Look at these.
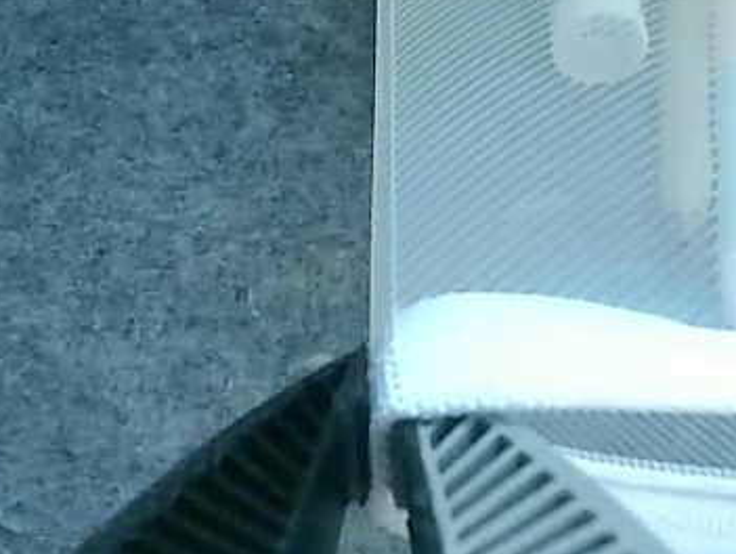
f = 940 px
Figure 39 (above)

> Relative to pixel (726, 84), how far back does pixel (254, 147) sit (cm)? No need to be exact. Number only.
4
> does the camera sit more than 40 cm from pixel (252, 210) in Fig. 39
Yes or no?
No
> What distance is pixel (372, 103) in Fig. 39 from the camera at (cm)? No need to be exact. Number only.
26
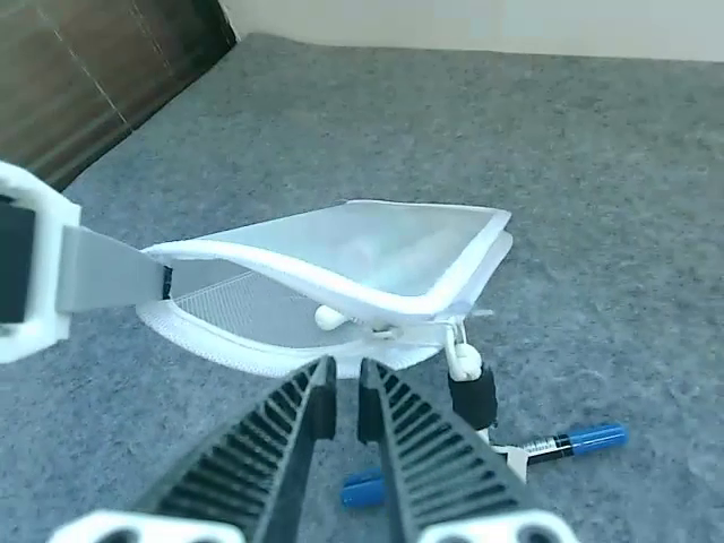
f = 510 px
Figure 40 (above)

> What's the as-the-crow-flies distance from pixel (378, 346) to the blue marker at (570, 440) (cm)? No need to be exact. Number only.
12
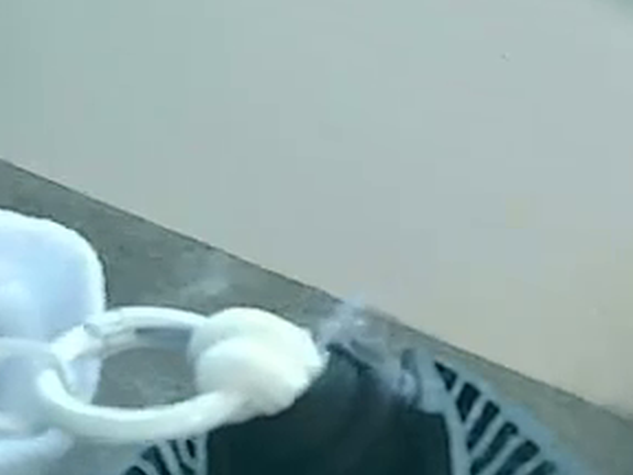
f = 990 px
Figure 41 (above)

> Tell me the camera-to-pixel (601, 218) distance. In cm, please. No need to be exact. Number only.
54
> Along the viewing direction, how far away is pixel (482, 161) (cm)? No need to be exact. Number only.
52
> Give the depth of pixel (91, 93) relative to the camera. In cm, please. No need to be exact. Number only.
49
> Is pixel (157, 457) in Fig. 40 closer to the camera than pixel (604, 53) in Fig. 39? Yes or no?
No
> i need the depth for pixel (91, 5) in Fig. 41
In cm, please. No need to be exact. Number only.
47
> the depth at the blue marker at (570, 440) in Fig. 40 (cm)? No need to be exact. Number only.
24
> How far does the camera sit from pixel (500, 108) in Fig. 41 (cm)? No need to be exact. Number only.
51
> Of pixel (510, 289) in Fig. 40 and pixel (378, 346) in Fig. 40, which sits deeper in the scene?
pixel (510, 289) in Fig. 40
